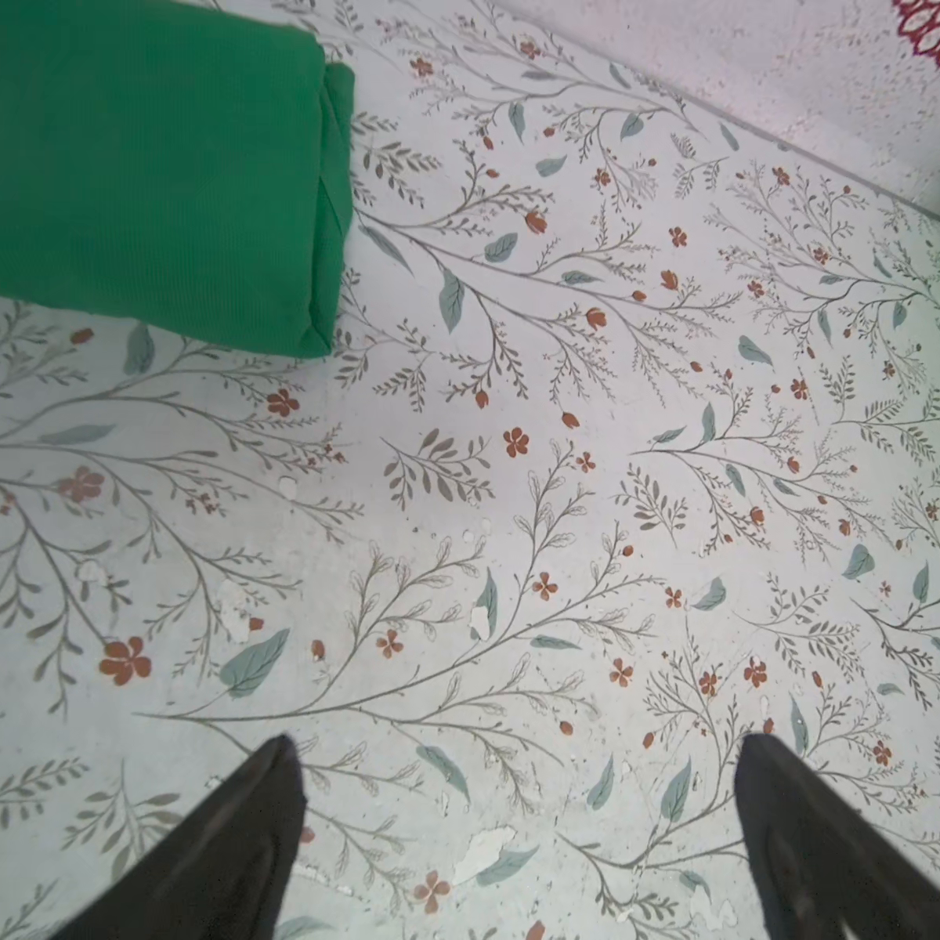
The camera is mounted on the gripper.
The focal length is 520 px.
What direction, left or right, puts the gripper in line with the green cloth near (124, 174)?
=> left
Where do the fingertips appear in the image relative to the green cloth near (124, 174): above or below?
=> below
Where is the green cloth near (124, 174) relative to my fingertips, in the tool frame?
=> 0.175 metres left; 0.092 metres up; 0.204 metres forward
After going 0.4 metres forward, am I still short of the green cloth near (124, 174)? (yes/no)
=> no
